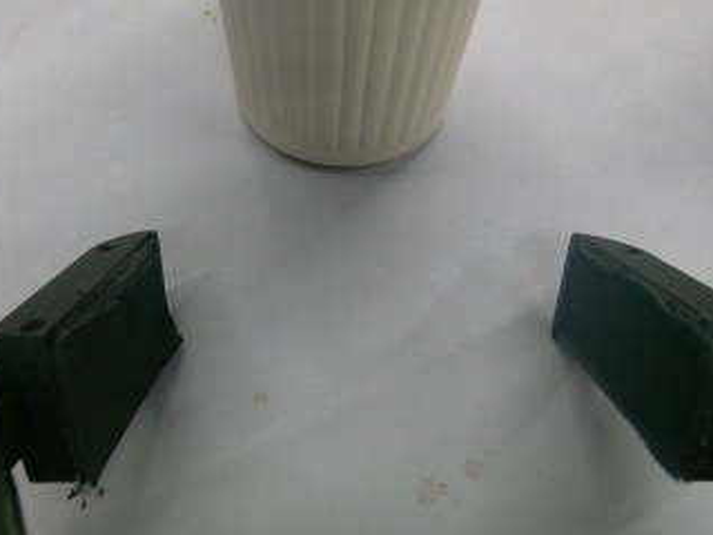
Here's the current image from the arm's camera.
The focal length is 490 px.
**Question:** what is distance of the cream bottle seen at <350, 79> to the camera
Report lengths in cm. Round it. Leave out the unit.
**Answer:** 10

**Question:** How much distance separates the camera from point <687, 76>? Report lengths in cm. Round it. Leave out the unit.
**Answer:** 14

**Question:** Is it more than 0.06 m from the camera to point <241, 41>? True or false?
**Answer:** true

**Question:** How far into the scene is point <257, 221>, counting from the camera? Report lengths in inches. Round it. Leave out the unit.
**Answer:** 4

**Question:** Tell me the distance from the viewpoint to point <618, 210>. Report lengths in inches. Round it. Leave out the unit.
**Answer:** 5

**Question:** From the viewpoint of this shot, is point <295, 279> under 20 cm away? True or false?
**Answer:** true

